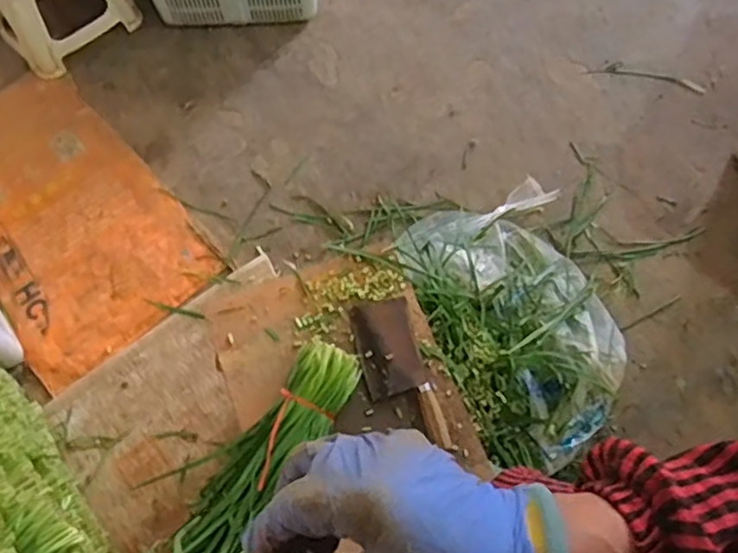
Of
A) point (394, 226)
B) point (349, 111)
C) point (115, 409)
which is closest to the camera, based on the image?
point (115, 409)

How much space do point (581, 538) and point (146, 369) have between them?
1.181 meters

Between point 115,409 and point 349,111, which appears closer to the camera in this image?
point 115,409

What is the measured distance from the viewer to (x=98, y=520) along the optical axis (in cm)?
122.4

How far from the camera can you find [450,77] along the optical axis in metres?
1.688

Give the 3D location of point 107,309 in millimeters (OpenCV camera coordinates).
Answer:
(-542, 69, 1405)

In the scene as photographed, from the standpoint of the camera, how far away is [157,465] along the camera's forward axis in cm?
128.6

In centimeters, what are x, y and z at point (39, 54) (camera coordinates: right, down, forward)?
(-76.2, -51.4, 156.8)

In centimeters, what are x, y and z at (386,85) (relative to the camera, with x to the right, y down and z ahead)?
(4.3, -46.9, 166.0)

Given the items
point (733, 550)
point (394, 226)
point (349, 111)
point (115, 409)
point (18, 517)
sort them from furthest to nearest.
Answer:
1. point (349, 111)
2. point (394, 226)
3. point (115, 409)
4. point (18, 517)
5. point (733, 550)

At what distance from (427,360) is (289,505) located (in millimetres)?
809

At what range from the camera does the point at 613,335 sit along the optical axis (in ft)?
4.209

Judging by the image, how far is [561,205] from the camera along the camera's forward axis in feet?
5.005

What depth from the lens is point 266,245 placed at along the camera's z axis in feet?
4.973

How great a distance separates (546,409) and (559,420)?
2.8 centimetres

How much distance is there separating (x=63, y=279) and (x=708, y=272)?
135.9 cm

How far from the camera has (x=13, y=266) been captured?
1.429 m

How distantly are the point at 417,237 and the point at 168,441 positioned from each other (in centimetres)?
62.1

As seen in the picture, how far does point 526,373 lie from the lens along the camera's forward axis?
1203mm

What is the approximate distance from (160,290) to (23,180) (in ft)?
1.367

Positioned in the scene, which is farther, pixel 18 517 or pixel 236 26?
pixel 236 26

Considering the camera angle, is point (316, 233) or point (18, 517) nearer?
point (18, 517)

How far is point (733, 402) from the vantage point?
1297 mm
